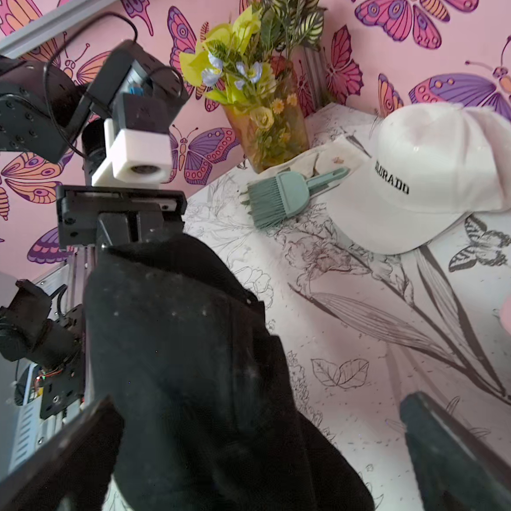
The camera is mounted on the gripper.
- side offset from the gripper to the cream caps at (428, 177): right 207 mm
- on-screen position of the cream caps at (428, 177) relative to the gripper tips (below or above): above
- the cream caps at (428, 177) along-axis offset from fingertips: 301 mm
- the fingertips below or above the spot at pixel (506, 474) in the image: above
